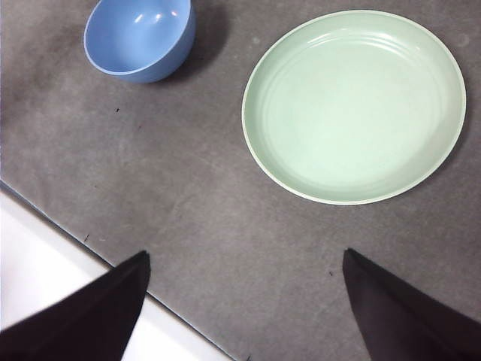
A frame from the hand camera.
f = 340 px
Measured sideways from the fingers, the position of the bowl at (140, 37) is 13.6cm to the left.
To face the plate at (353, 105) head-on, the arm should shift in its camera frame up.
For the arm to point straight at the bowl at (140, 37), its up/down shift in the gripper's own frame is 8.3cm up.
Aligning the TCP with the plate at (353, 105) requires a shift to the right.
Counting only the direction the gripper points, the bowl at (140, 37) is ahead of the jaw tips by 36.9cm.
